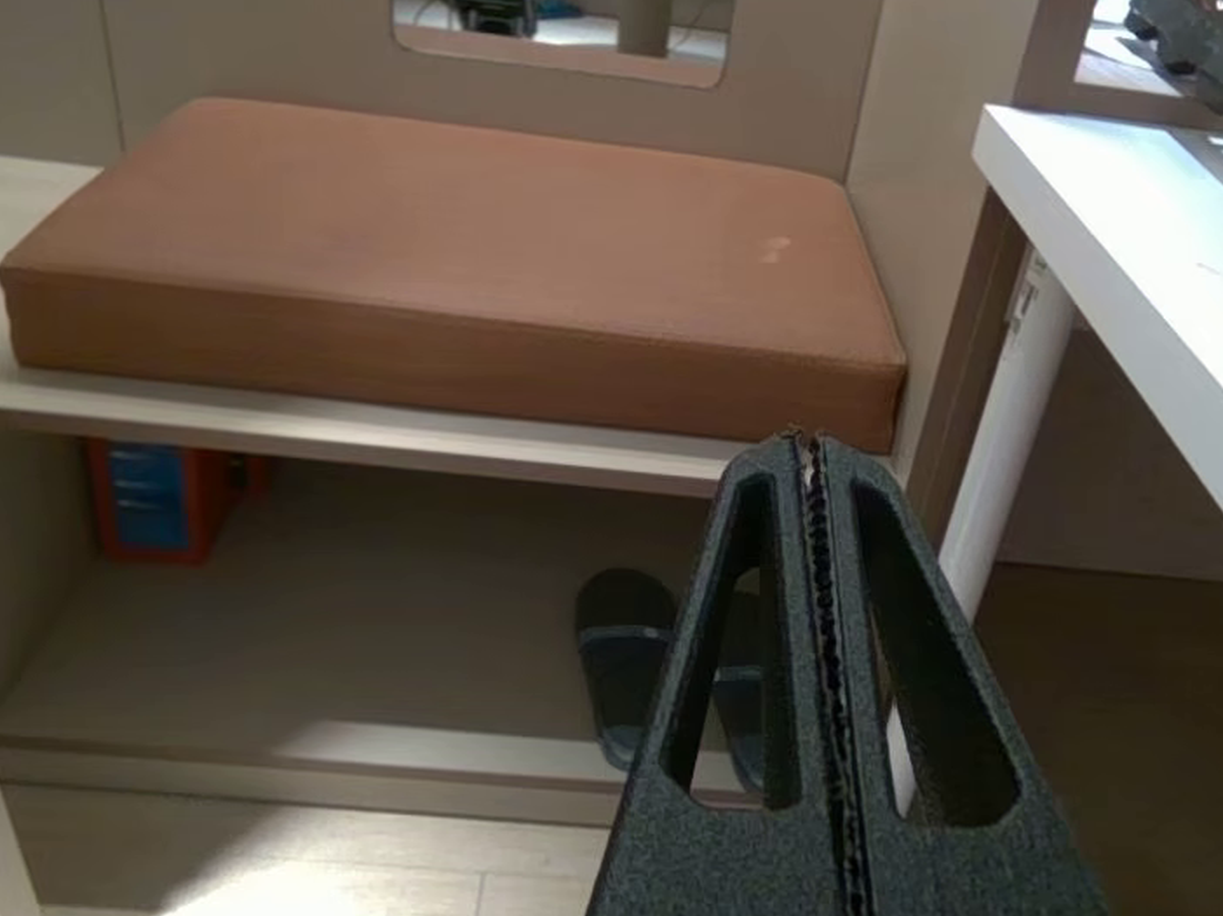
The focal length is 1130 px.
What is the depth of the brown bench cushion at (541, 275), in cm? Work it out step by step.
Actual span ≈ 64.7 cm
Endpoints: (40, 223), (886, 311)
Apparent span = √((886 - 40)² + (311 - 223)²) = 851 px
Distance from the camera = focal length · actual span / apparent span = 1130 · 64.7 / 851 = 85.9 cm
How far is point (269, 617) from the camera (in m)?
1.137
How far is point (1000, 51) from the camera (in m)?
0.710
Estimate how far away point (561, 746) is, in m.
1.056
